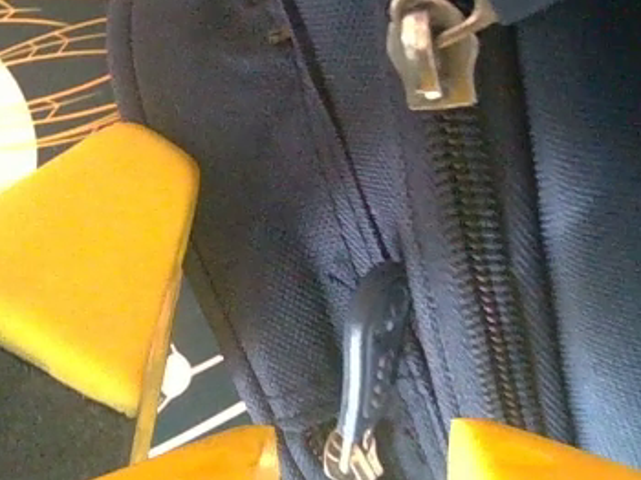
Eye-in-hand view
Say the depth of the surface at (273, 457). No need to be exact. 0.09 m
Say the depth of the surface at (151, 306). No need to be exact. 0.10 m
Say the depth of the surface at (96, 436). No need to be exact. 0.10 m
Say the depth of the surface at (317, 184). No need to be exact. 0.12 m
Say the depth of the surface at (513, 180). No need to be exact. 0.10 m
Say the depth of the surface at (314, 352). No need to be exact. 0.12 m
